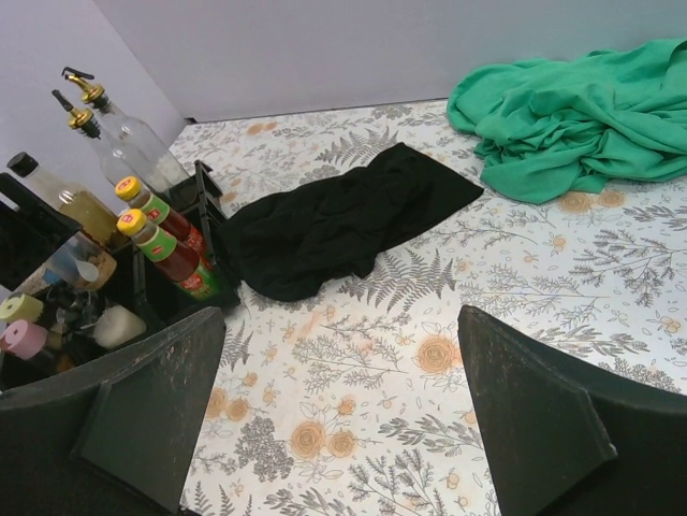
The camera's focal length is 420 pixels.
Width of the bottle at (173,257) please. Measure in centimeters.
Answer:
4.3
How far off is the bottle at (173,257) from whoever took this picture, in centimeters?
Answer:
54.0
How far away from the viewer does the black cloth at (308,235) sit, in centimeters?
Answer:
55.3
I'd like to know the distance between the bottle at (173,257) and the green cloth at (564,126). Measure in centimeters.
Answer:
52.1
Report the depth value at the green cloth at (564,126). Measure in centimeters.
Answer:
52.3
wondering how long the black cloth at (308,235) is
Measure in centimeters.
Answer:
35.5
